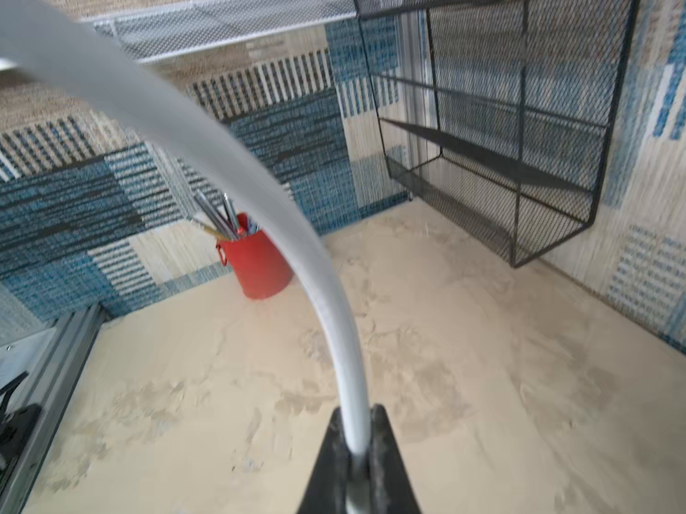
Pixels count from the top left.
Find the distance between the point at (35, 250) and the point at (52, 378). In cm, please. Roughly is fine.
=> 22 cm
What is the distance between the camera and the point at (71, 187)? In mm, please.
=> 556 mm
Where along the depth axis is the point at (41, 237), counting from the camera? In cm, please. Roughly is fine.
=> 58 cm
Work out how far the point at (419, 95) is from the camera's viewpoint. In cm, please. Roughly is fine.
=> 62 cm
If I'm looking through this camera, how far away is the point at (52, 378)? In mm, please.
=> 516 mm
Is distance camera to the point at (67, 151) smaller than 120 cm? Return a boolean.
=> true
